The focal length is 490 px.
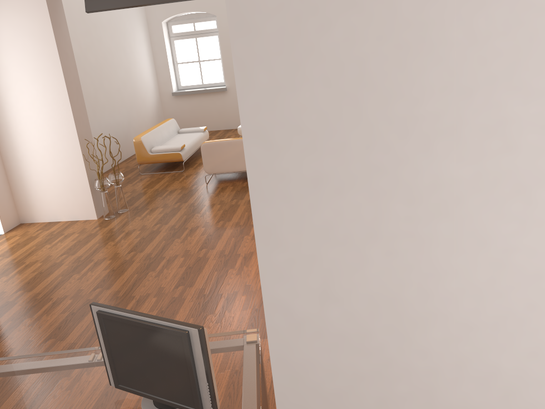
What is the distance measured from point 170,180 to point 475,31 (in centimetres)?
749

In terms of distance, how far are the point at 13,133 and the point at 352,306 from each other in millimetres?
6405

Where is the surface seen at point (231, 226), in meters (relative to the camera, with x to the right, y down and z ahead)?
(-0.48, 0.25, 5.77)

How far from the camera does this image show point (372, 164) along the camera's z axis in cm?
89

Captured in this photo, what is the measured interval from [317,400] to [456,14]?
2.67ft

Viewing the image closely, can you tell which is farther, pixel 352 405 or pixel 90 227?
pixel 90 227

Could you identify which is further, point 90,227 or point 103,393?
point 90,227

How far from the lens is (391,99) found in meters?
0.85

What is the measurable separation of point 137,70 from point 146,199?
15.4ft

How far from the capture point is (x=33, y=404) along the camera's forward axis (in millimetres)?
2005

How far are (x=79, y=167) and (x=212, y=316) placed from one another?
3.39 meters

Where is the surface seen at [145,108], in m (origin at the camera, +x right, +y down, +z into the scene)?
(-2.84, -2.16, 11.07)

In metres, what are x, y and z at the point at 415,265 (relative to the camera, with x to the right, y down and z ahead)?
(0.27, 0.12, 0.95)

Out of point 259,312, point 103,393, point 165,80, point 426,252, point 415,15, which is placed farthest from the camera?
point 165,80

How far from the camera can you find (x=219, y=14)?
36.5 ft

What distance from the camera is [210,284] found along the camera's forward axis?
4442mm

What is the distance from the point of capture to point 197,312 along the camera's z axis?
4008 mm

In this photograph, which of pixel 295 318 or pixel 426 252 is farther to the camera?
pixel 295 318

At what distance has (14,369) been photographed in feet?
7.38

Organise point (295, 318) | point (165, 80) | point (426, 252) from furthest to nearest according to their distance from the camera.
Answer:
point (165, 80)
point (295, 318)
point (426, 252)

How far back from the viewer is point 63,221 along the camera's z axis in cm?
661

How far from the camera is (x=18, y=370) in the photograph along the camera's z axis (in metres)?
2.23

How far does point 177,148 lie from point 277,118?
25.3ft
